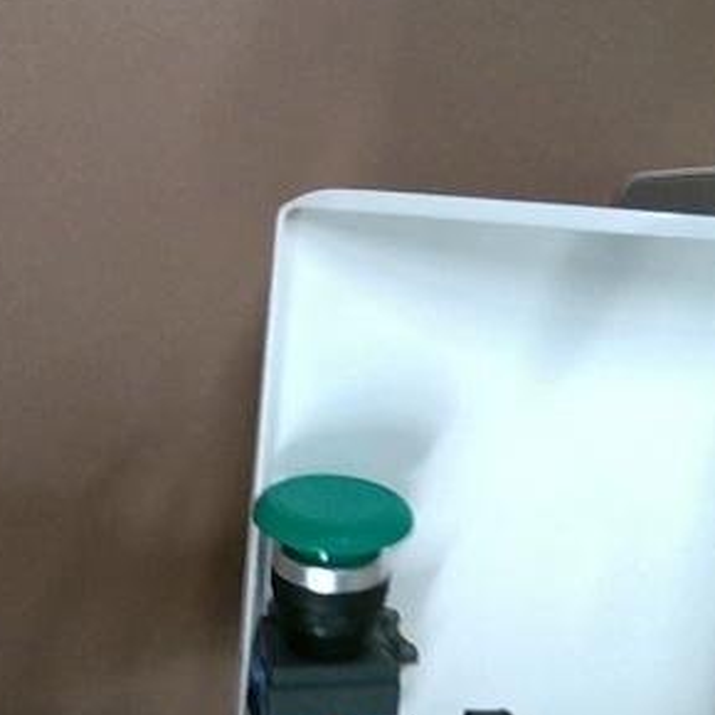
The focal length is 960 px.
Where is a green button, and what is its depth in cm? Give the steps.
Pixel: (334, 521)
Edges: (255, 509), (409, 531)
Span in the image = √((409 − 255)² + (531 − 509)²) = 156 px
Real span ≈ 3.6 cm
Depth = focal length × real span ÷ span in the image = 960 × 3.6 ÷ 156 = 22.2 cm
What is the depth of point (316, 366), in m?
0.24
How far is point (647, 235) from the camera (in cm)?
23.6
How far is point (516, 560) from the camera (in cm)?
25.4
